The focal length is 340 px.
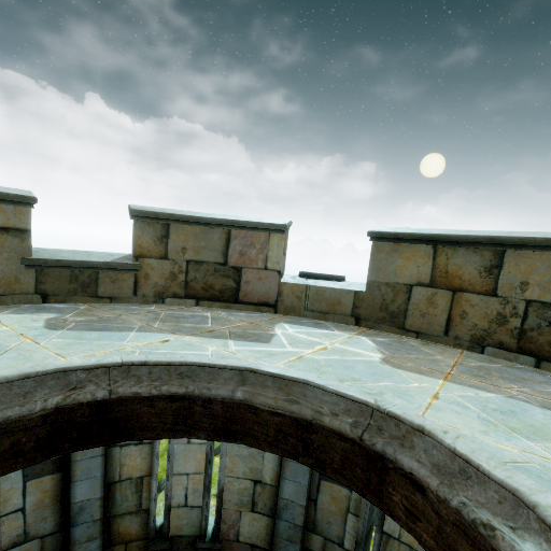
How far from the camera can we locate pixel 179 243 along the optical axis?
211 inches

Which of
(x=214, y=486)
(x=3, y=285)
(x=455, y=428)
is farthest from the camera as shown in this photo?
(x=214, y=486)

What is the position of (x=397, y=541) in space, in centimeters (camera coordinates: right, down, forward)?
(181, 396, 495)

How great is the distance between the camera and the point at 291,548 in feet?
18.6

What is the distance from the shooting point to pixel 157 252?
208 inches

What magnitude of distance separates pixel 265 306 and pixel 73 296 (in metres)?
2.86

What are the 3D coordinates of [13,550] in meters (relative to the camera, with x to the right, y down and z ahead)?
(-3.88, 4.07, 4.61)

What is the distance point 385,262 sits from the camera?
5.04 metres

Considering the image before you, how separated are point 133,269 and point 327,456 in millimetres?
3947

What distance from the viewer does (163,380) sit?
2.73 meters

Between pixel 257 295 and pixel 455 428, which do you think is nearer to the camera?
pixel 455 428

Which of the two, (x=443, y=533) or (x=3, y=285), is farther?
(x=3, y=285)

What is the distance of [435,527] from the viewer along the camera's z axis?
1.91 meters

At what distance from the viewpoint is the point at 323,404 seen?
102 inches

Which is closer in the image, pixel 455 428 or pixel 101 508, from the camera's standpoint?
pixel 455 428

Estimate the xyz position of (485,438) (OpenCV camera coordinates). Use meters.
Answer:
(1.32, 1.03, 2.17)

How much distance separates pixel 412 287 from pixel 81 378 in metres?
4.14

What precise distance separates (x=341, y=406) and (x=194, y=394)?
117 centimetres

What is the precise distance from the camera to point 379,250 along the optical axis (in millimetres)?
5084

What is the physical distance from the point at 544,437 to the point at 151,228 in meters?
5.01

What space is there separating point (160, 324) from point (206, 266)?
5.16 feet

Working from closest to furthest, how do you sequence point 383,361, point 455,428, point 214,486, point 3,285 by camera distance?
point 455,428
point 383,361
point 3,285
point 214,486

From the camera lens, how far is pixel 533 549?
144 centimetres
